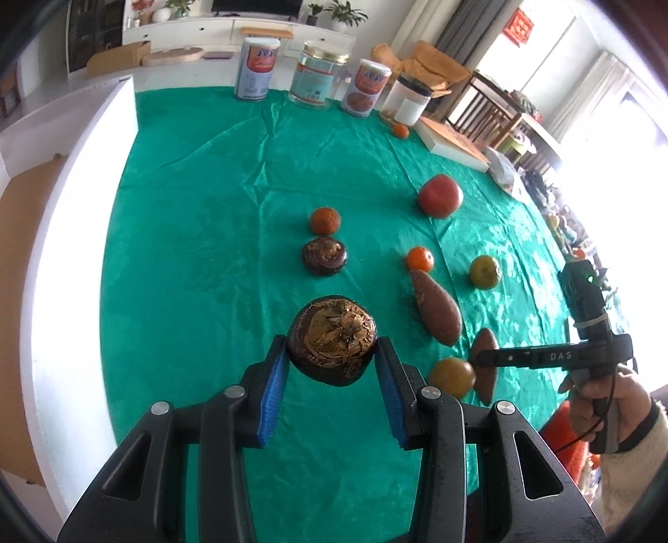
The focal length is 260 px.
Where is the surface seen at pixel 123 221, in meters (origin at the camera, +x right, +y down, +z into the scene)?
(-0.216, -0.057, 0.201)

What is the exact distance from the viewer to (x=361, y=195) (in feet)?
1.06

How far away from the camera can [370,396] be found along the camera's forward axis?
210mm

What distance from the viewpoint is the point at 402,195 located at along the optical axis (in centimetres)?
35.4

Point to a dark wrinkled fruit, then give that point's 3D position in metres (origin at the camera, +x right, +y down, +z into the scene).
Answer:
(331, 338), at (0.001, 0.027, 0.107)

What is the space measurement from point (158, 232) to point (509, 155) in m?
2.42

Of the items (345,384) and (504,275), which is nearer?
(345,384)

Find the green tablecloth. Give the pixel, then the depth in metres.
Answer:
(200, 233), 0.227 metres

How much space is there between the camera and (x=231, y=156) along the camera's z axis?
0.28 m

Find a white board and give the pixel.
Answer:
(75, 233)

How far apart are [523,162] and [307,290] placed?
100.33 inches

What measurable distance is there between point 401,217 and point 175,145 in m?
0.32

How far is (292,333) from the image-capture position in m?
0.11

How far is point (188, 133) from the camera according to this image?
0.924 ft

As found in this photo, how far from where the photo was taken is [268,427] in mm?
70

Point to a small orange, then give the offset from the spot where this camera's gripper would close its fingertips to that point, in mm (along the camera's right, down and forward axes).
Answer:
(326, 219), offset (-4, -90, 122)

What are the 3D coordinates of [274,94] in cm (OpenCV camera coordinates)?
(-10.7, -34.3, 39.4)

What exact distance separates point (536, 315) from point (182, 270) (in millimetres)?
533

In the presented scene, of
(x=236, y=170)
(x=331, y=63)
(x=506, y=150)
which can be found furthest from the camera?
(x=506, y=150)

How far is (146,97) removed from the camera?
0.30m

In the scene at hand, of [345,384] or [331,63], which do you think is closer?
[345,384]
